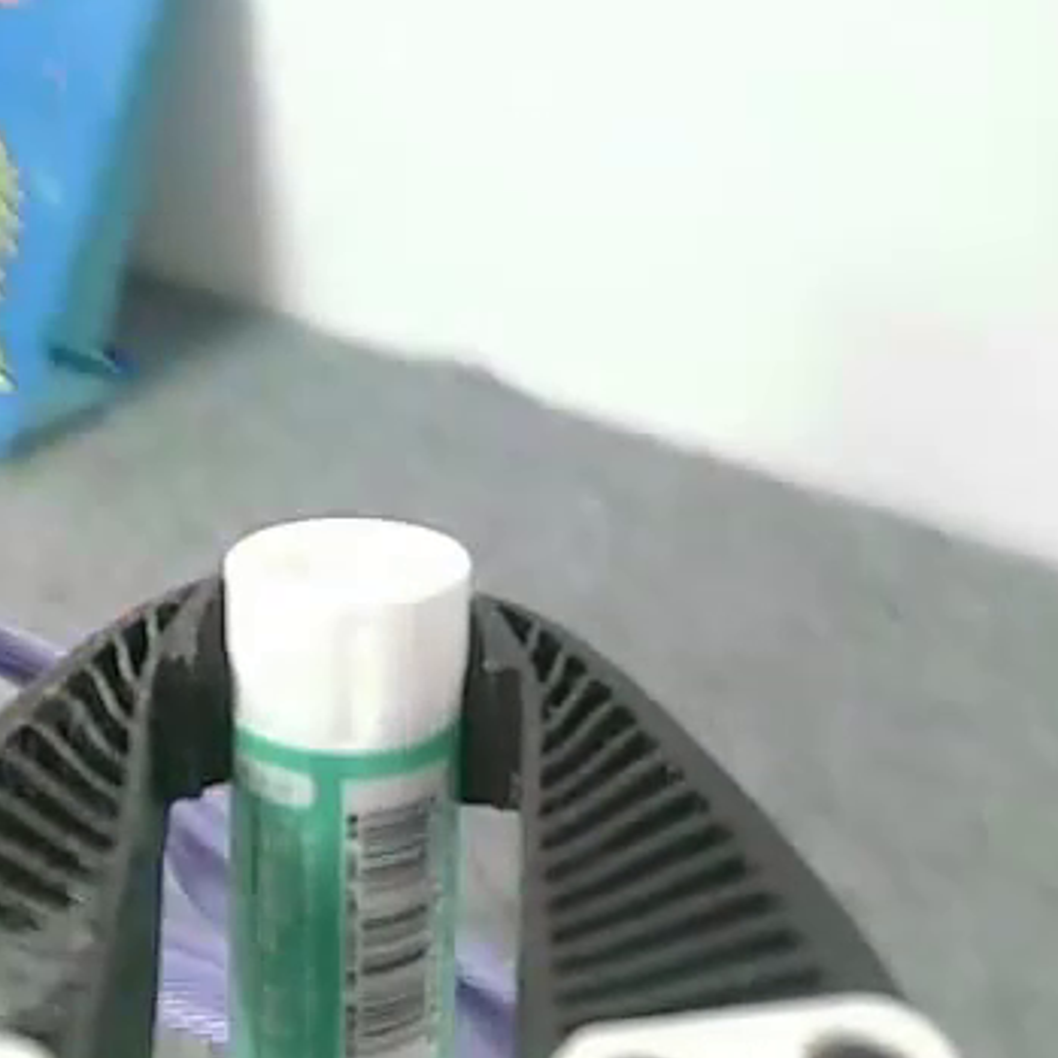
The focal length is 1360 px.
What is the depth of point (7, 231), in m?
0.560
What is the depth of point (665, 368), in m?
0.548
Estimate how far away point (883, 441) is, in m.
0.511
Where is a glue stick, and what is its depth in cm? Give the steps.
Location: (341, 604)
Edge pixels: (234, 803), (456, 803)
Size in pixels = 456 − 234 = 222 px
Real size ≈ 1.9 cm
Depth = focal length × real size / size in pixels = 1360 × 1.9 / 222 = 11.6 cm
